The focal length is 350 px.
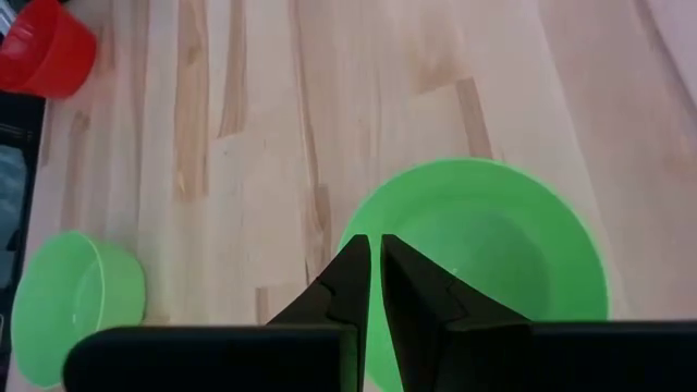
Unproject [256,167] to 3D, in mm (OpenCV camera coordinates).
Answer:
(-71, -21, 280)

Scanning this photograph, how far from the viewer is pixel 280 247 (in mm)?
256

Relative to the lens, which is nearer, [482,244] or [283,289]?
[482,244]

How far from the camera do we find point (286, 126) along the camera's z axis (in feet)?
0.906

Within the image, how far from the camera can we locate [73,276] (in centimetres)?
32.9

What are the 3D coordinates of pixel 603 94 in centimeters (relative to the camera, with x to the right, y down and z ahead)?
(13.8, -5.4, 19.0)

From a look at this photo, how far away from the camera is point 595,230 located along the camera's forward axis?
0.588ft

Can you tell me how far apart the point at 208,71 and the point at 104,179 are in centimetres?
16.0

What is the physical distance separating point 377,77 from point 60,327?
1.149ft

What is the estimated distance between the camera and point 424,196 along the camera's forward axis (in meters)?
0.222

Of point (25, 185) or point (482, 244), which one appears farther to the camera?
point (25, 185)

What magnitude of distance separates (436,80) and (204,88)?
8.35 inches

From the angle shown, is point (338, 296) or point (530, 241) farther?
point (530, 241)

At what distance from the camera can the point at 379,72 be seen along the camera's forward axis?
0.251 meters

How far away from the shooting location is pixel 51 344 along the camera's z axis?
0.993 ft

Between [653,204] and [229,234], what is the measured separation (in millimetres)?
265

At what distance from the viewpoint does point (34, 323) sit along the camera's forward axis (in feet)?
0.996

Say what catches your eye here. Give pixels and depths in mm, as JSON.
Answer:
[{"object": "green bowl", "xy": [478, 261], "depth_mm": 211}]
